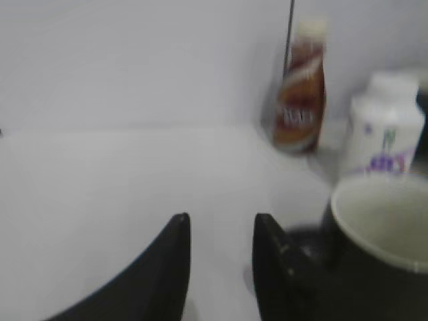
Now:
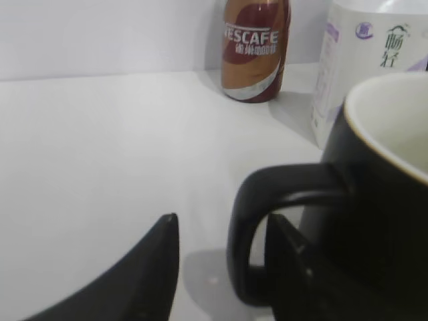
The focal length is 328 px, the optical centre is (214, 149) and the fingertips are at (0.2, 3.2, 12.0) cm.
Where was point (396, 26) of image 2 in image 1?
[389, 129]
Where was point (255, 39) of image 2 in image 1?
[298, 114]
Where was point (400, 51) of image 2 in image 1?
[394, 143]
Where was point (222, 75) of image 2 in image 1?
[273, 133]
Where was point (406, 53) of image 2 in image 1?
[397, 144]
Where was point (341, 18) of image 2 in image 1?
[355, 117]
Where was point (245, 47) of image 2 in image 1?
[290, 118]
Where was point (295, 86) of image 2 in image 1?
[330, 142]
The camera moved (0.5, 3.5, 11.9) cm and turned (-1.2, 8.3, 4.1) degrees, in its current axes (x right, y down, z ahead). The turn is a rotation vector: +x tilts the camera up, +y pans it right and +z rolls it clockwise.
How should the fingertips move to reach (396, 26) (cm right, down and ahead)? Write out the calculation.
In image 1: (389, 129)
Lens distortion: small
Corrected for the turn = (389, 129) rotated by (1.2, -8.3, -4.1) degrees = (330, 113)
Parallax in y = 113 - 26 = 87 px
Pixels from centre = 113 - 149 = -36 px
Depth = (focal length · move down - pixels from centre · move ahead) / parallax = (328 · 3.5 - (-36) · 11.9) / 87 = (1148 - (-428.4)) / 87 = 1576.4 / 87 = 18.1 cm
Right of the camera ≈ 9.9 cm
Down from the camera ≈ -6.7 cm
Offset = (right, down, depth) - fingertips = (9.9, -6.7, 18.1) - (0.2, 3.2, 12.0) = (9.7, -9.9, 6.1) cm
If I closed now, would that point be between the fingertips? no
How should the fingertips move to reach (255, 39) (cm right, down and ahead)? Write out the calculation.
In image 1: (298, 114)
Lens distortion: small
Corrected for the turn = (298, 114) rotated by (1.2, -8.3, -4.1) degrees = (246, 104)
Parallax in y = 104 - 39 = 65 px
Pixels from centre = 104 - 149 = -45 px
Depth = (focal length · move down - pixels from centre · move ahead) / parallax = (328 · 3.5 - (-45) · 11.9) / 65 = (1148 - (-535.5)) / 65 = 1683.5 / 65 = 25.9 cm
Right of the camera = (x - centre x) · depth / focal length = (255 - 214) · 25.9 / 328 = 3.2 cm
Down from the camera = (y - centre y) · depth / focal length = (39 - 149) · 25.9 / 328 = -8.7 cm
Offset = (right, down, depth) - fingertips = (3.2, -8.7, 25.9) - (0.2, 3.2, 12.0) = (3.0, -11.9, 13.9) cm
If I closed now, would that point be between the fingertips? no
